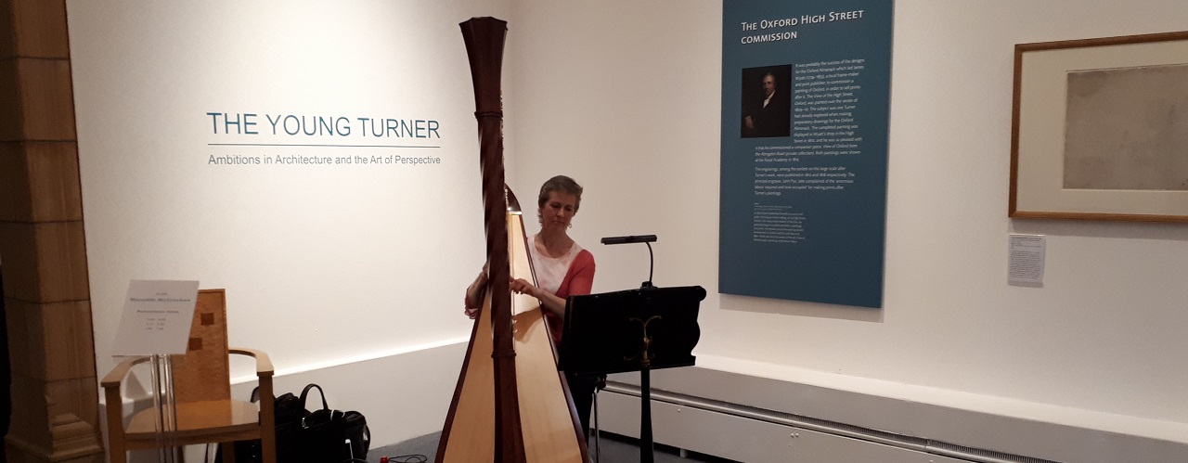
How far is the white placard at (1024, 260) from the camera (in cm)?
311.7
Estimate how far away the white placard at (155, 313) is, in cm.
227.9
